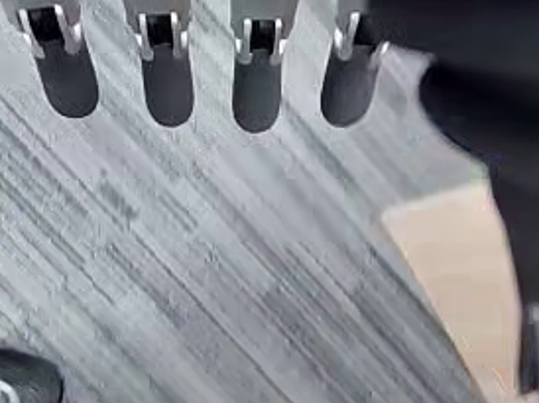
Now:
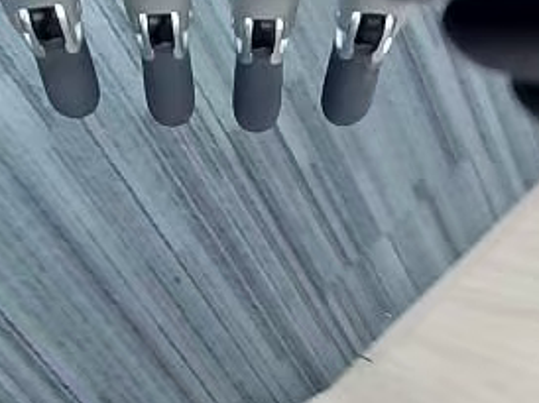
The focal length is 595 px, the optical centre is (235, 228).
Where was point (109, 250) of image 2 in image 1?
out of view
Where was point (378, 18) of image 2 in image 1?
on the gripper
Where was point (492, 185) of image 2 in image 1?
out of view
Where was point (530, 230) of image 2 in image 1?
out of view
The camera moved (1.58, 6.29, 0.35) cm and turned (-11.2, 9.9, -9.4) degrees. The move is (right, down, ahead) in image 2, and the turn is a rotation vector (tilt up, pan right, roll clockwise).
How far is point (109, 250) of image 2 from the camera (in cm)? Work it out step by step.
In image 1: out of view, so can't triangulate
Depth by eye ≈ 63.1 cm
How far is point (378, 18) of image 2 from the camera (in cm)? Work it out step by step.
In image 1: it moves with the camera, so can't triangulate
Depth by eye ≈ 12.0 cm
